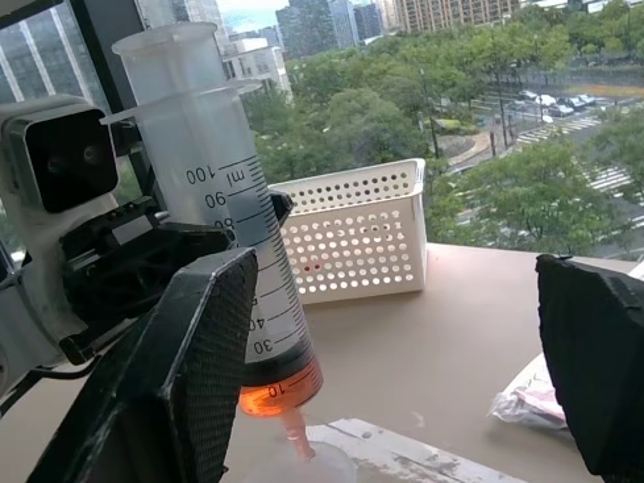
### Which is further into the scene, pixel (416, 165) or pixel (211, 161)?
A: pixel (416, 165) B: pixel (211, 161)
A: pixel (416, 165)

### How much farther from the viewer is pixel (99, 333) than pixel (192, 295)?
A: 66.6 centimetres B: 16.2 centimetres C: 135.1 centimetres D: 32.9 centimetres
B: 16.2 centimetres

### I want to know how far pixel (137, 46) is from the camera.
A: 20.9 centimetres B: 5.2 centimetres C: 10.4 centimetres D: 2.6 centimetres
A: 20.9 centimetres

### Is the gap between the camera and pixel (576, 316) smaller than 5 centimetres?
A: Yes B: No
B: No

### I'd like the distance from the camera to pixel (506, 408).
A: 41.3 centimetres B: 62.5 centimetres
A: 41.3 centimetres

### Kindly provide the distance between pixel (99, 333) and pixel (576, 316).
A: 13.2 centimetres B: 33.5 centimetres C: 21.1 centimetres
C: 21.1 centimetres

